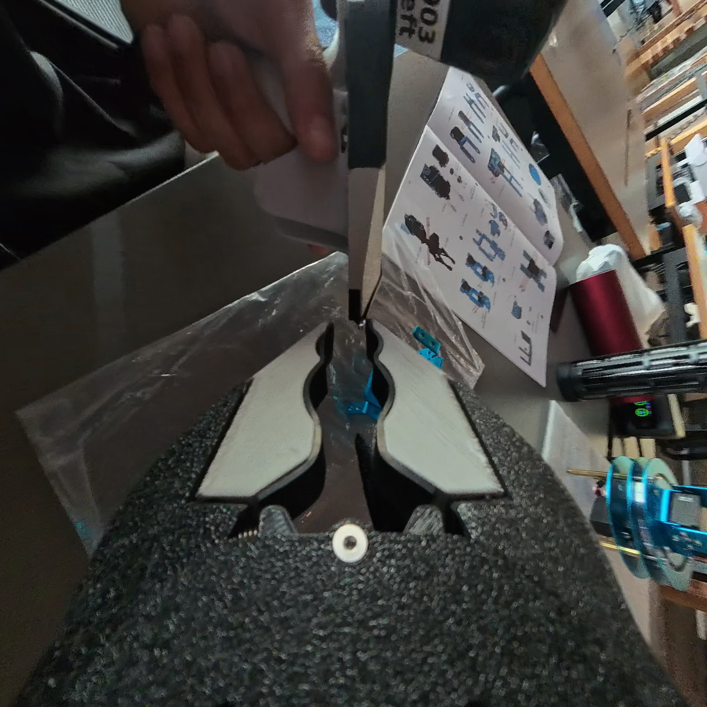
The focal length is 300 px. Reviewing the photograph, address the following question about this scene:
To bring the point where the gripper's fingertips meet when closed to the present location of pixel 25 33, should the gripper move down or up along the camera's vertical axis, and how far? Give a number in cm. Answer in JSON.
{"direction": "up", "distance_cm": 15.7}

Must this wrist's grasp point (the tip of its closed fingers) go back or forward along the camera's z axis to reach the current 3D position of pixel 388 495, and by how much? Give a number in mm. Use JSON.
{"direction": "back", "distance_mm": 77}

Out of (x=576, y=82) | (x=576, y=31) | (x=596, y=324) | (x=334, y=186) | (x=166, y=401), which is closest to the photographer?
(x=334, y=186)

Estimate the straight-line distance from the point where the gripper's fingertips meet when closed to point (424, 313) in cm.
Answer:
14.8

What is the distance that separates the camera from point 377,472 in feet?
0.252

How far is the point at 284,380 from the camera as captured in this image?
95 millimetres

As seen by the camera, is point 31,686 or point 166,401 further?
point 166,401

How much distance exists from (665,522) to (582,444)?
0.115m

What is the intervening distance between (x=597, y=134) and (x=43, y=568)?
1.294m

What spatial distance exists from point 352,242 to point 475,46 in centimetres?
13.2

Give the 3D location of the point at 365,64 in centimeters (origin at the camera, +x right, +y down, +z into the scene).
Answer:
(0.4, -10.7, 11.0)

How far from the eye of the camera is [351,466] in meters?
0.208

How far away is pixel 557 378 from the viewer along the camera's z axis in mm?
402

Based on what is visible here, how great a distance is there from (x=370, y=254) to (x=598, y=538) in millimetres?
442

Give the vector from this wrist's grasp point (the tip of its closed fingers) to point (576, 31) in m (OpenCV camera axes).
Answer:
(0.753, -1.071, 0.847)

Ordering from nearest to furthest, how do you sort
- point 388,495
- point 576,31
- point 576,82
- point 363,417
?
point 388,495 < point 363,417 < point 576,82 < point 576,31

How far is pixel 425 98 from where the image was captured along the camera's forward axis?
1.217ft

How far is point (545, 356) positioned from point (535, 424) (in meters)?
0.103

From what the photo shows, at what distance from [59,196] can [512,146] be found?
59.0cm

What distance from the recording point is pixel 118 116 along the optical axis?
9.87 inches

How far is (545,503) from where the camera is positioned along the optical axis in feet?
0.200

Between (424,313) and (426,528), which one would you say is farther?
(424,313)

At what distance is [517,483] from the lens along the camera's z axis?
65mm

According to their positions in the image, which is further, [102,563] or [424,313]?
[424,313]

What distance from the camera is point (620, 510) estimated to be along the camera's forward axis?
0.303 metres

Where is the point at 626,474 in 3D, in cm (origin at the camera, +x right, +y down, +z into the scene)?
(30.0, 13.3, 32.6)

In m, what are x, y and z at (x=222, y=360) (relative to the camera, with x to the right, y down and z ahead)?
(-0.078, 0.004, 0.178)
